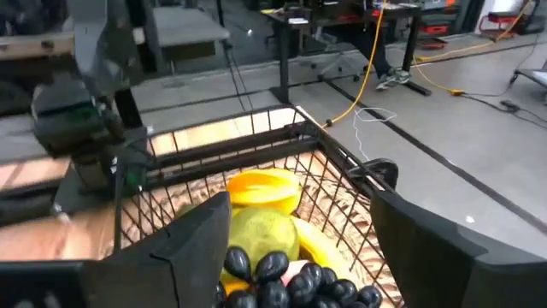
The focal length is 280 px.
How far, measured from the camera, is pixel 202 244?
75 mm

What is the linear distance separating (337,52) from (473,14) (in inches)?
98.79

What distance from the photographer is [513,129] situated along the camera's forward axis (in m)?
2.185

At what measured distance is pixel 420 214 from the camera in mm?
82

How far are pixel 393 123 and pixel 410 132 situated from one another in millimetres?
169

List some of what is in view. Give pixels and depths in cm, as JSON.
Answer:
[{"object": "green pear", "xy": [260, 233], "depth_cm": 26.0}, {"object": "yellow banana", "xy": [260, 188], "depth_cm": 34.3}]

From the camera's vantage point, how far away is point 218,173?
464 mm

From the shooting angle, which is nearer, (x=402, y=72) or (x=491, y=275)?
(x=491, y=275)

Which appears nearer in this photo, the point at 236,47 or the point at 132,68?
the point at 132,68

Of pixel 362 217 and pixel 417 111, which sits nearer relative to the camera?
pixel 362 217

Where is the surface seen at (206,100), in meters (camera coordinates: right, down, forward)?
(-0.716, -0.521, 2.724)

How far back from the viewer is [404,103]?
8.517ft

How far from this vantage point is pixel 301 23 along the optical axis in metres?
2.007

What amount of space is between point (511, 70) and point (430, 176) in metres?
2.484

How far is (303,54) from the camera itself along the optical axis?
3.386m

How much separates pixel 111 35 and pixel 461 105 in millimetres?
2978

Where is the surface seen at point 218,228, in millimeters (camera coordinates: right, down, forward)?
(-19, 24, 88)

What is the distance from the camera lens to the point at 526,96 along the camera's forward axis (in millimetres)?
2648
